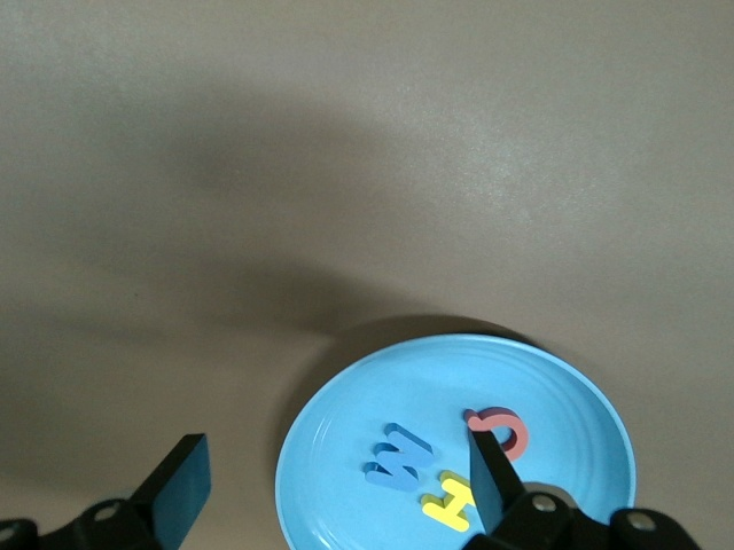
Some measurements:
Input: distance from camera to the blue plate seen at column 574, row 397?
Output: 24.0 cm, roughly.
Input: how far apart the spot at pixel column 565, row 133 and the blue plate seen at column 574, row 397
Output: Around 13.9 cm, point to point.
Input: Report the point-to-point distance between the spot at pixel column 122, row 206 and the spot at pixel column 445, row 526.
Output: It comes to 26.4 cm.
